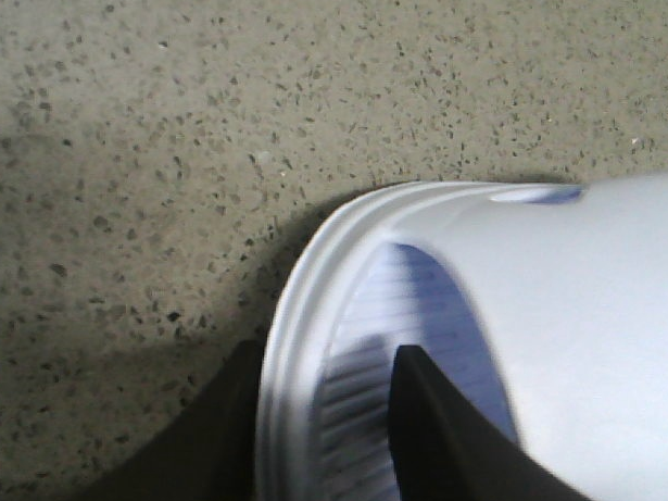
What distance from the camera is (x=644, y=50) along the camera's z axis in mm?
245

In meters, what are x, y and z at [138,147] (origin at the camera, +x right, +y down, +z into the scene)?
(-0.047, -0.025, 0.128)

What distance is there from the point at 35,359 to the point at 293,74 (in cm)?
9.7

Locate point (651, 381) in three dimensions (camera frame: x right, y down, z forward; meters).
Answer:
(0.068, 0.028, 0.117)

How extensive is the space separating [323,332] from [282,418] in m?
0.018

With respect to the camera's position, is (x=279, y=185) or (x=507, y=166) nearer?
(x=279, y=185)

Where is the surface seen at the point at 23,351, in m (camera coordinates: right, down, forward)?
(-0.063, 0.020, 0.110)

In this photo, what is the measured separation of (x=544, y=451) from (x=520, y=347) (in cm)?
2.0

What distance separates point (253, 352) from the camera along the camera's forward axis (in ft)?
0.347

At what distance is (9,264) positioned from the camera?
4.39 inches

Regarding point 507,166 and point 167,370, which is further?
point 507,166

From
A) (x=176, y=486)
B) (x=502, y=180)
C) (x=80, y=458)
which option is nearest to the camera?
(x=176, y=486)

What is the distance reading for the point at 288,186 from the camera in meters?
0.145

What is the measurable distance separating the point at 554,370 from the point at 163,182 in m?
0.098

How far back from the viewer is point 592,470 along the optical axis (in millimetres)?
112

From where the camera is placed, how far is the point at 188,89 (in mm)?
136

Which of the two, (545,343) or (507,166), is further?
(507,166)

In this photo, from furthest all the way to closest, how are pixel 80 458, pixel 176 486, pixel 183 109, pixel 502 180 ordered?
pixel 502 180 → pixel 183 109 → pixel 80 458 → pixel 176 486

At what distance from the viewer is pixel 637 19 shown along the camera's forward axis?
0.247 metres

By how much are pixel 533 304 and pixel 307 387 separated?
0.052 meters

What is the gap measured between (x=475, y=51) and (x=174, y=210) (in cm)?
12.4

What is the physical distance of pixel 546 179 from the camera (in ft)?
0.645

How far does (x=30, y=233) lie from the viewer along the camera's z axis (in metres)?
0.114
